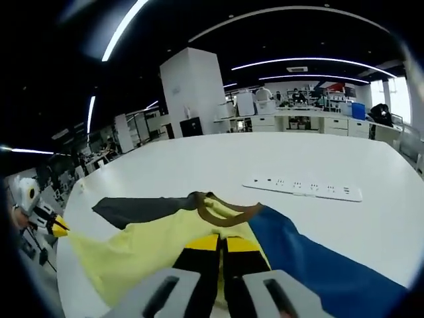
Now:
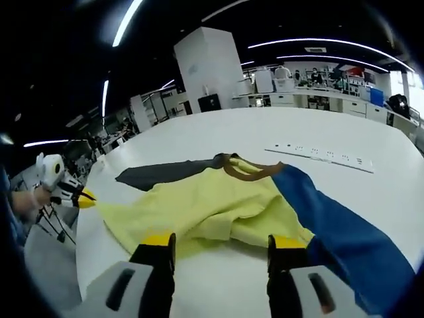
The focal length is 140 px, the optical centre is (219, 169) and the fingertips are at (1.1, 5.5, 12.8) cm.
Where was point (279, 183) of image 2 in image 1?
[256, 229]
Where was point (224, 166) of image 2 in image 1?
[198, 208]
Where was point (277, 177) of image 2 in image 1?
[255, 222]
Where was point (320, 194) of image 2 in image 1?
[303, 239]
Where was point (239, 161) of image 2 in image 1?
[214, 203]
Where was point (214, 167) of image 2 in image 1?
[188, 208]
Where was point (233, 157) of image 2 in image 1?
[208, 197]
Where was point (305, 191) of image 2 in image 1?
[285, 238]
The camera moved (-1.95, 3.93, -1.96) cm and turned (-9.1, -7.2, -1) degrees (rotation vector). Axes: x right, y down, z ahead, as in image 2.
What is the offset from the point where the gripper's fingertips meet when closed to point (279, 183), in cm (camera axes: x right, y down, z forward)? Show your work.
In image 1: (256, 229)
Lens distortion: too large to triangulate
Depth by eye ≈ 22.1 cm
Right of the camera ≈ 10.1 cm
Down from the camera ≈ 2.3 cm
Offset = (right, down, depth) - fingertips = (10.1, 2.3, 22.1) - (1.1, 5.5, 12.8) = (9.0, -3.2, 9.3) cm
Between the fingers? no
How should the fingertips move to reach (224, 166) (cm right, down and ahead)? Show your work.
In image 1: (198, 208)
Lens distortion: too large to triangulate
Depth by eye ≈ 30.8 cm
Right of the camera = (x - centre x) * depth / focal length = (224 - 219) * 30.8 / 140 = 1.1 cm
Down from the camera = (y - centre y) * depth / focal length = (166 - 169) * 30.8 / 140 = -0.7 cm
Offset = (right, down, depth) - fingertips = (1.1, -0.7, 30.8) - (1.1, 5.5, 12.8) = (0.0, -6.2, 18.0) cm
Between the fingers? no
